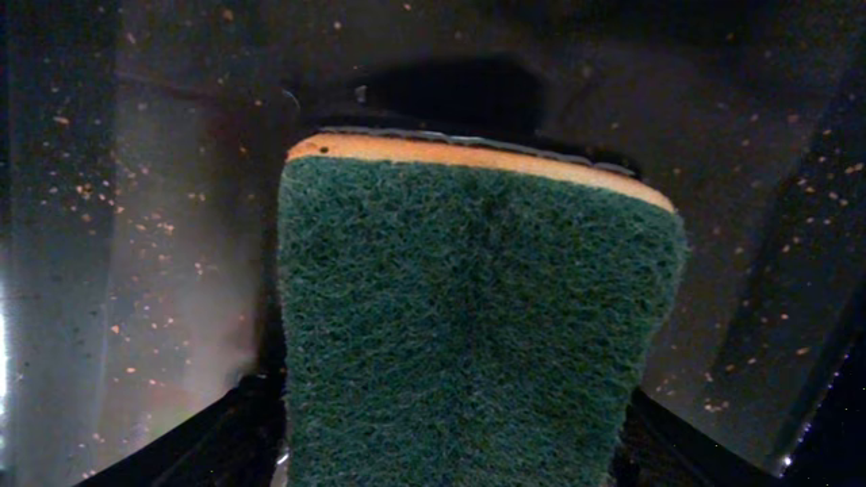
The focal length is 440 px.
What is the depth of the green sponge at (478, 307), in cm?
6.8
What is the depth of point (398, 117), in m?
0.08
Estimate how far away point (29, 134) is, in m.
0.08
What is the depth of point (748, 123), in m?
0.08
